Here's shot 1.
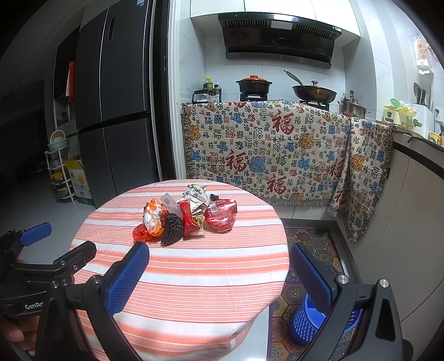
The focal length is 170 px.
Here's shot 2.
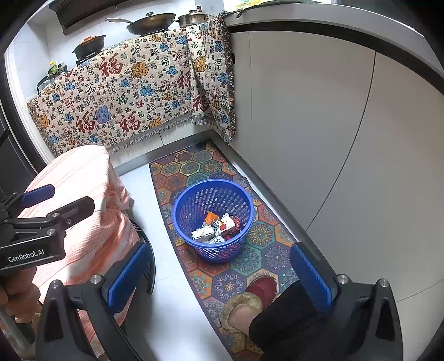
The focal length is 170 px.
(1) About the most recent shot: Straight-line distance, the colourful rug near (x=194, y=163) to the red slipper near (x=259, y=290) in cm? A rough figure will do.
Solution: 82
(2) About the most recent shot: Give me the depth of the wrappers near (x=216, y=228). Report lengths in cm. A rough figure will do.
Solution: 67
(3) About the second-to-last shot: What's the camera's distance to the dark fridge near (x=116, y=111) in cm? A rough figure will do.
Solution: 90
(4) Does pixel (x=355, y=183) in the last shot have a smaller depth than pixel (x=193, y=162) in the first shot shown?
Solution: Yes
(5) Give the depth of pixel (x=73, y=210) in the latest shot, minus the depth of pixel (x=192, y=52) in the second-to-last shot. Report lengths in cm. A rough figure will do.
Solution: -81
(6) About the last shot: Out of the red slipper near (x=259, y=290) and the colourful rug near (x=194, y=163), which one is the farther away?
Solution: colourful rug
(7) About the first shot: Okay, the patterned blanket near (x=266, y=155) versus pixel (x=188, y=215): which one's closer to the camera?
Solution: pixel (x=188, y=215)
